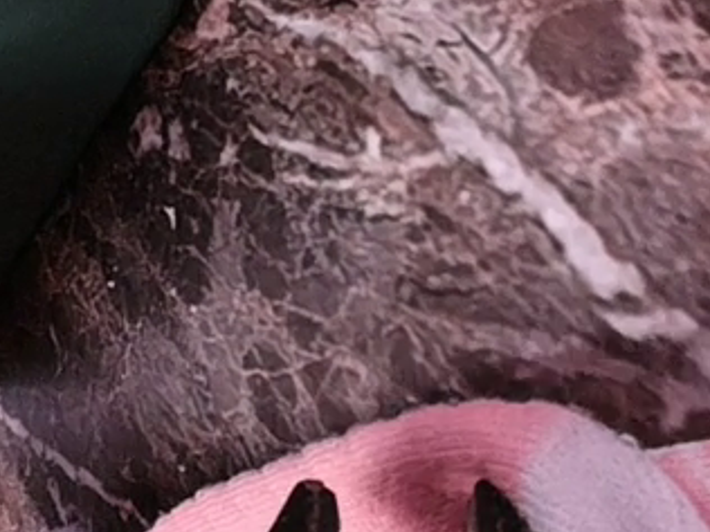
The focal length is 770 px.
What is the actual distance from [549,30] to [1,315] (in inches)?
9.04

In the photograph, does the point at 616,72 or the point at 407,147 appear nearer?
the point at 616,72

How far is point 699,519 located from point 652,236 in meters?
0.033

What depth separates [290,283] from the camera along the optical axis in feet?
0.443

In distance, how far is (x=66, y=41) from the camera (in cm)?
14.2

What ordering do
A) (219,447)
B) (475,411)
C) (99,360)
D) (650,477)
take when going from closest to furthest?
(650,477) < (475,411) < (219,447) < (99,360)

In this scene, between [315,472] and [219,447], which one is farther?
[219,447]

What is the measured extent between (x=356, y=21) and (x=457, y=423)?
65mm

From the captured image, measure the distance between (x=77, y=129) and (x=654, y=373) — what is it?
142 mm

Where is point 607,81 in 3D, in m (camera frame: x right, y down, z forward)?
(0.031, -0.022, 0.089)

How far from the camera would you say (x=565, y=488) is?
0.089 m

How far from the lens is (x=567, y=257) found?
0.095 meters

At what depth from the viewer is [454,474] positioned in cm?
10.1

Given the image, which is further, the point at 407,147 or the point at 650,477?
the point at 407,147

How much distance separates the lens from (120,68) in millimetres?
160

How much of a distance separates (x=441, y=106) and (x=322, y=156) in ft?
0.088

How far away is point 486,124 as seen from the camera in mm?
102

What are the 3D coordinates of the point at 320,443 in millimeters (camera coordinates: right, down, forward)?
(-6, 29, 126)

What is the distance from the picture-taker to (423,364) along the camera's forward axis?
0.114m

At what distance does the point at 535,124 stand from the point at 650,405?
0.127 feet

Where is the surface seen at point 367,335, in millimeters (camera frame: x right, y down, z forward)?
(2, 11, 122)

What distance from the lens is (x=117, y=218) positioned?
183 millimetres

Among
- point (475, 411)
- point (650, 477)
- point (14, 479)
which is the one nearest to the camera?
point (650, 477)
